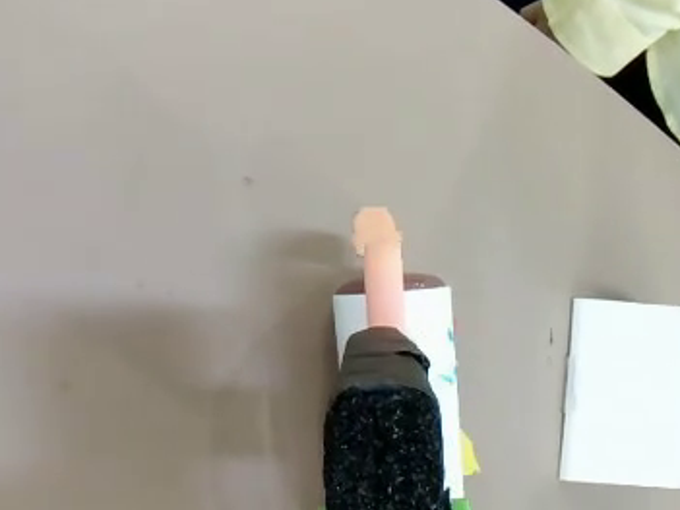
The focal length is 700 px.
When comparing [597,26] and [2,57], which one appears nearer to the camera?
[2,57]

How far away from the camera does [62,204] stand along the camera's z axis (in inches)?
8.27

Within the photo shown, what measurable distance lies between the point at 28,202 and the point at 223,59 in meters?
0.091

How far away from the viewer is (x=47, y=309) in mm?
203

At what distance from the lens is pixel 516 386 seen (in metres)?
0.337

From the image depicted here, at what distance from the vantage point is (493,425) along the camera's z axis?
0.323 m

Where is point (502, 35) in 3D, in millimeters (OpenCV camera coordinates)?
(85, -119, 359)

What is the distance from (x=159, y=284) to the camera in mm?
228

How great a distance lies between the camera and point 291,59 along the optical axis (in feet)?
0.890

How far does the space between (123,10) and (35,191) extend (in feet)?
0.233

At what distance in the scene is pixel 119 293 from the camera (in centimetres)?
21.9

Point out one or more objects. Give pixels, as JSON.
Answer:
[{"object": "lint roller", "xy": [394, 326]}]

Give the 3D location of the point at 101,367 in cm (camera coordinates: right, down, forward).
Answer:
(-7.6, 3.4, 21.2)

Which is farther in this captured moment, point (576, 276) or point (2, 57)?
point (576, 276)

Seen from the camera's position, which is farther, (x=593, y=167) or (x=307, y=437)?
(x=593, y=167)

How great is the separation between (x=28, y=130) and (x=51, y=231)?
0.033 m

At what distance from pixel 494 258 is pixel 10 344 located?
0.225 m

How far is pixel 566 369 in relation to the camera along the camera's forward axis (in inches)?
14.41
